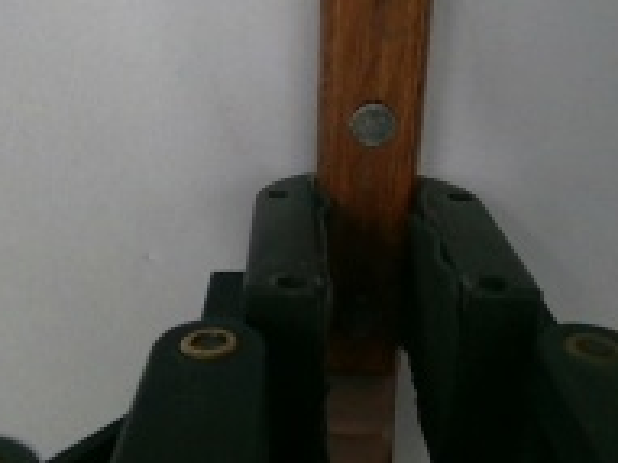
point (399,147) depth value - 8.0 centimetres
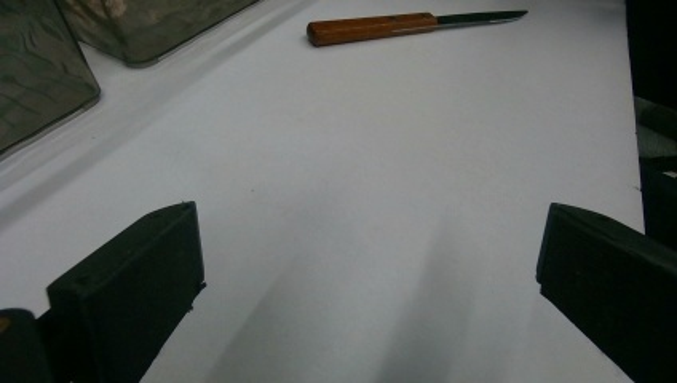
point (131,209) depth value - 13.9 centimetres
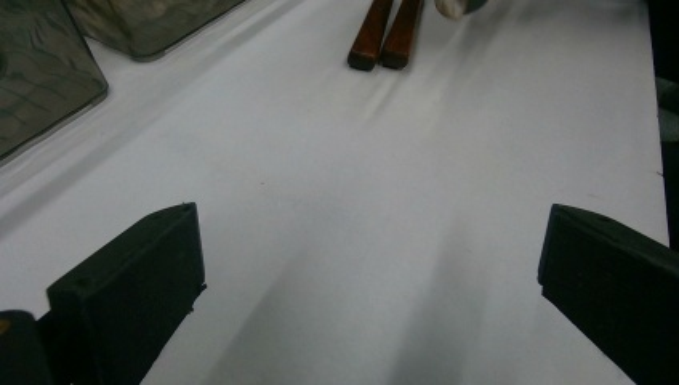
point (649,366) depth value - 6.0 centimetres
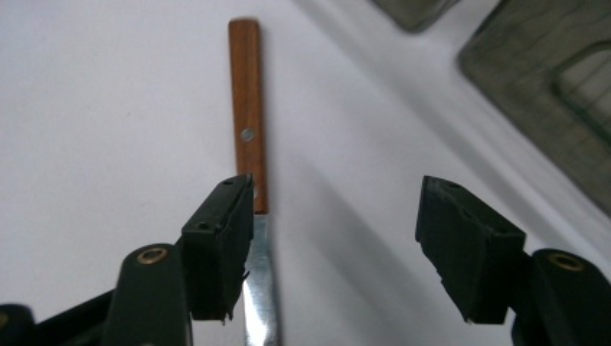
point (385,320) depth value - 13.6 centimetres
